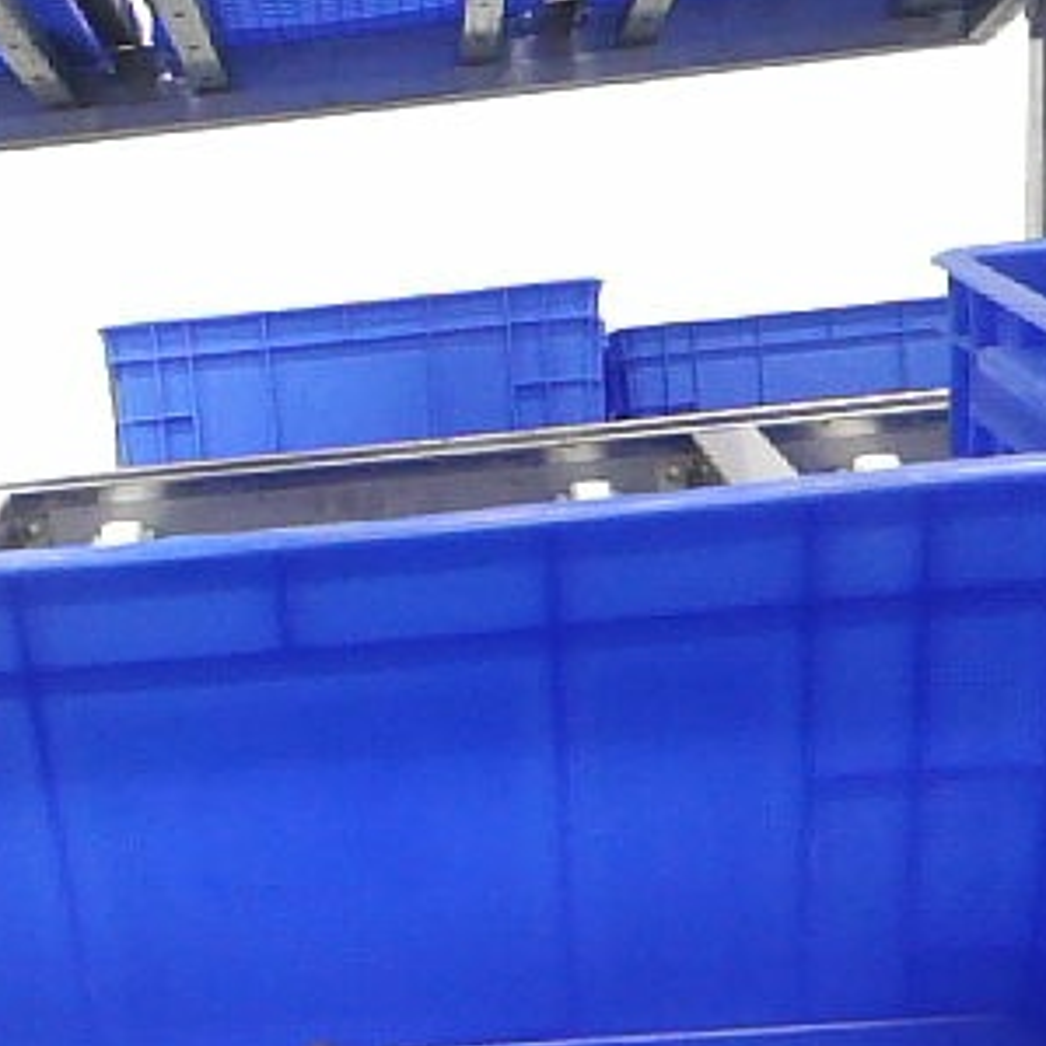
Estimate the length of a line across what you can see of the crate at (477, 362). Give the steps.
Actual size ≈ 42.0 cm
Edge pixels: (116, 398), (604, 349)
Size in pixels = √((604 − 116)² + (398 − 349)²) = 490 px
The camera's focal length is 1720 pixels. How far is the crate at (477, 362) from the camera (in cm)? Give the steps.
Depth = focal length × actual size / size in pixels = 1720 × 42.0 / 490 = 147.4 cm
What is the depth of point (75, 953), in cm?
49.0
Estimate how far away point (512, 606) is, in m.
0.444
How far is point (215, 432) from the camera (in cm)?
149.6
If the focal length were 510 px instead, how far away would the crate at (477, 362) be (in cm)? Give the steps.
Depth = focal length × actual size / size in pixels = 510 × 42.0 / 490 = 43.7 cm
